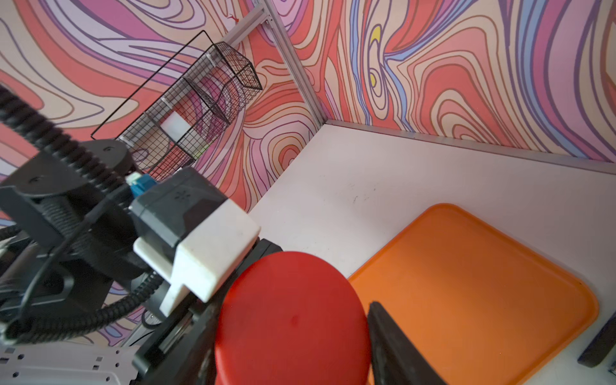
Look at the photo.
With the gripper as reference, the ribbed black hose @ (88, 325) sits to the left.
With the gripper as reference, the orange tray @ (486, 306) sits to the right.
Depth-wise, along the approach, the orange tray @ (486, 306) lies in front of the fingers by 15.1 centimetres.
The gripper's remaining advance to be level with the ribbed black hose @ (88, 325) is 1.3 centimetres.
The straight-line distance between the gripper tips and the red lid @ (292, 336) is 1.5 centimetres.
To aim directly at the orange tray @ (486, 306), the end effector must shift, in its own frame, down.
